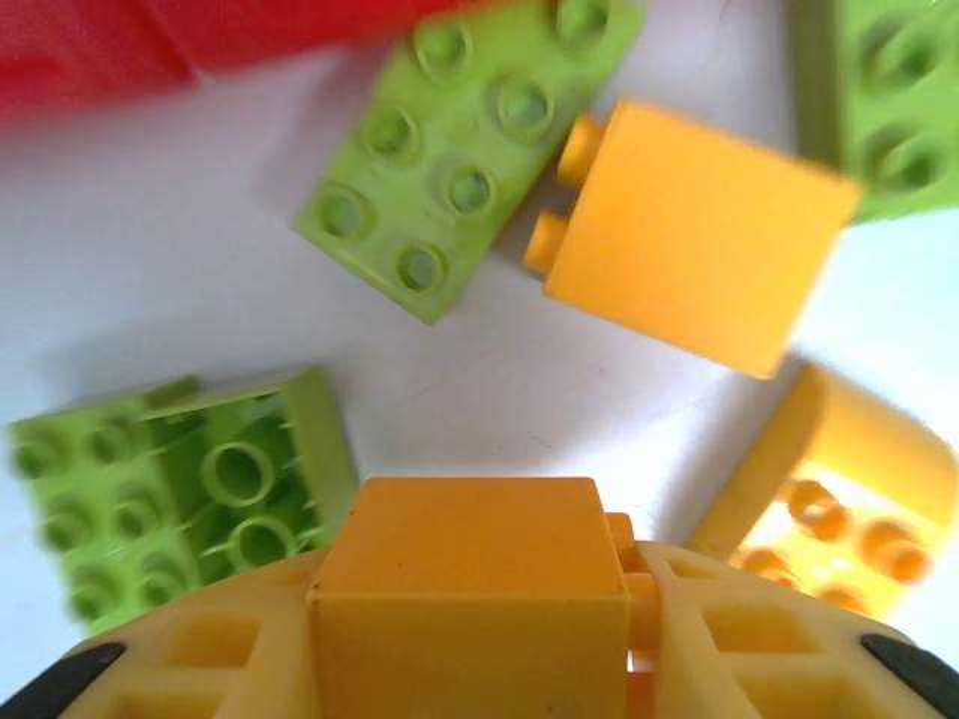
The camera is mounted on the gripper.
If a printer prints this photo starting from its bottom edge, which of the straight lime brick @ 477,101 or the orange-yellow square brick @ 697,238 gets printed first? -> the orange-yellow square brick
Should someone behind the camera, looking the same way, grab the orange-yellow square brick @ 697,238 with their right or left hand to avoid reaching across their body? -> right
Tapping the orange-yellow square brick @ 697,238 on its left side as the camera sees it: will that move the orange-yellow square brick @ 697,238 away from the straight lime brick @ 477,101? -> yes
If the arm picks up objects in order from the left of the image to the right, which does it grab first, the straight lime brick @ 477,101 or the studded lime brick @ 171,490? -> the studded lime brick
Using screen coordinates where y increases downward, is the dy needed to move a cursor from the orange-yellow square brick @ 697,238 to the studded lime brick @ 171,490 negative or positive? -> positive
